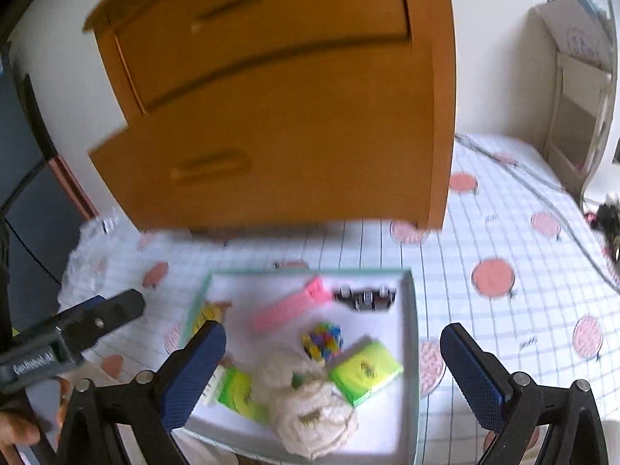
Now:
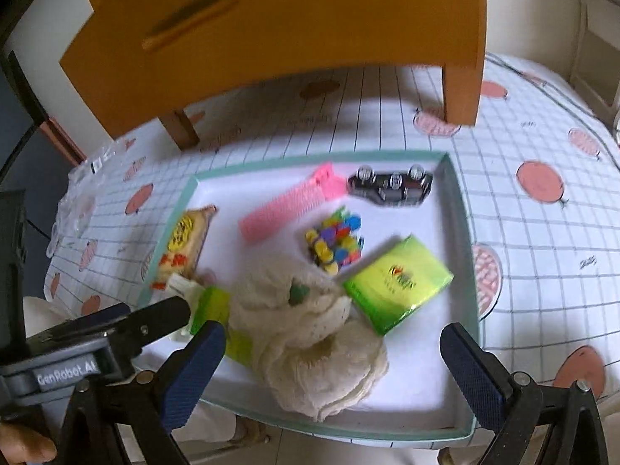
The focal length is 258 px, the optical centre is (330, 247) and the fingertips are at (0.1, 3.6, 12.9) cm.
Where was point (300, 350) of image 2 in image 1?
[299, 415]
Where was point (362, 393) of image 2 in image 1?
[340, 442]
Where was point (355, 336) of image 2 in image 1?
[336, 406]
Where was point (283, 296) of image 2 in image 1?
[288, 381]
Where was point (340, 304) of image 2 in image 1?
[326, 386]
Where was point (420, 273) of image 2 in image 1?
[380, 367]
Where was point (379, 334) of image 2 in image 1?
[351, 406]
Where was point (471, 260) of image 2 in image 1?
[418, 357]
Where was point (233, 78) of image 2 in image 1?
[246, 220]
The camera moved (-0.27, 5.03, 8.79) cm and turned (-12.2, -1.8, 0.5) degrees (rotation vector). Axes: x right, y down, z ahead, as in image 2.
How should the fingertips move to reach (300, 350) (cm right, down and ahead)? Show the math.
In image 1: (299, 415)
Lens distortion: too large to triangulate
Depth by eye ~ 15.1 cm
Right of the camera ~ -1.9 cm
Down from the camera ~ 6.5 cm
From the fingertips = (right, down, depth) - fingertips = (-1.9, 6.5, 15.1) - (0.1, 3.6, 12.9) = (-2.0, 2.9, 2.2) cm
Between the fingers? no
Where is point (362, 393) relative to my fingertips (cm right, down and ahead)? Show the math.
In image 1: (340, 442)
Lens distortion: too large to triangulate
Depth by eye ~ 14.6 cm
Right of the camera ~ 2.1 cm
Down from the camera ~ 9.4 cm
From the fingertips = (right, down, depth) - fingertips = (2.1, 9.4, 14.6) - (0.1, 3.6, 12.9) = (2.0, 5.8, 1.7) cm
Between the fingers? no
